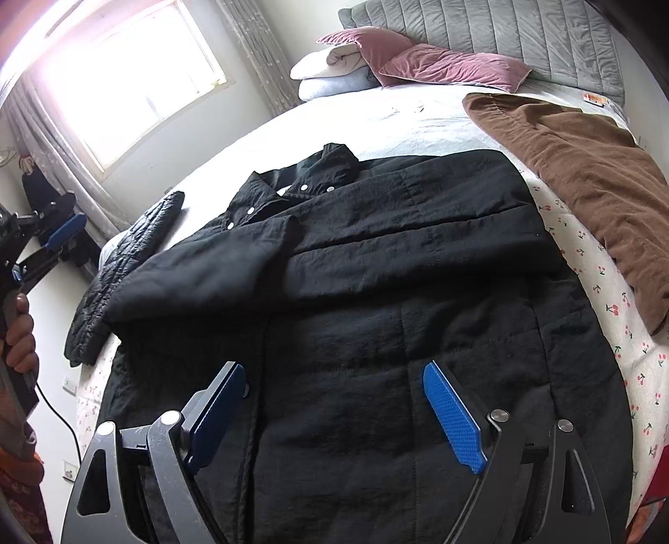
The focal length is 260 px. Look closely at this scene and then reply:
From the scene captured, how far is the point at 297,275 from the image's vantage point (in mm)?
246

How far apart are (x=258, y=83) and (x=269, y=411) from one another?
2655 millimetres

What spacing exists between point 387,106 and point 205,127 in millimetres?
1847

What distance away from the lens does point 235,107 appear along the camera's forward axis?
175.1 centimetres

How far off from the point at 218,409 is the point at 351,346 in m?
0.121

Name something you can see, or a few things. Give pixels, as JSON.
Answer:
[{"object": "brown garment", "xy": [586, 168]}]

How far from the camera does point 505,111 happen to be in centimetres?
32.7

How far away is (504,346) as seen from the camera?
14.9cm

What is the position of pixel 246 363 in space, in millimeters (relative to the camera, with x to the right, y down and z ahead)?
(-80, 61, 215)

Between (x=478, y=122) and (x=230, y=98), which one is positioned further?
(x=230, y=98)

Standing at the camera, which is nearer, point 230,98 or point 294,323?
point 294,323

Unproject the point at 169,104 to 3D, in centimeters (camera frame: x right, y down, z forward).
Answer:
(-145.9, -165.9, 144.6)

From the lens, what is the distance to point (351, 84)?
1027 mm

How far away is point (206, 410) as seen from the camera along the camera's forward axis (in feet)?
0.249

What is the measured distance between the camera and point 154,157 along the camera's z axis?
153.0 cm

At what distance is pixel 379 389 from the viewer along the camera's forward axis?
16.7 centimetres

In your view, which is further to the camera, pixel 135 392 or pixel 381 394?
pixel 135 392

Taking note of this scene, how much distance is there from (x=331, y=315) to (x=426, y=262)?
0.294ft
